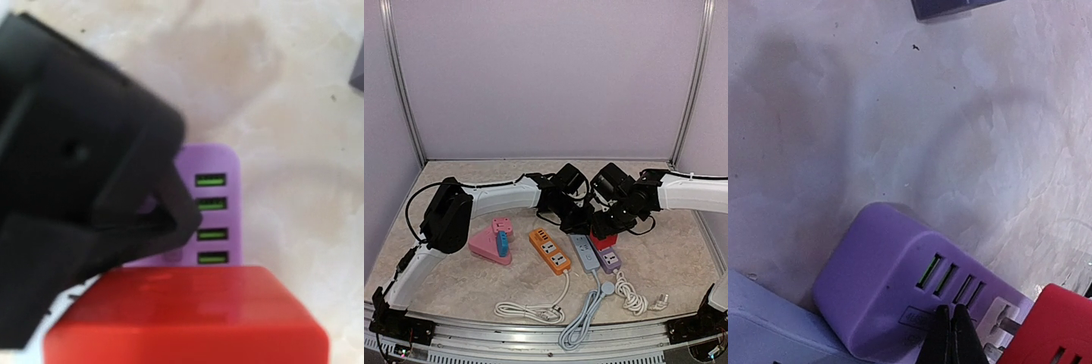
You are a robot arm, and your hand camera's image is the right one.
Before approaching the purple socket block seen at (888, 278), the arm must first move 1.8 centimeters to the left and 2.6 centimeters up.
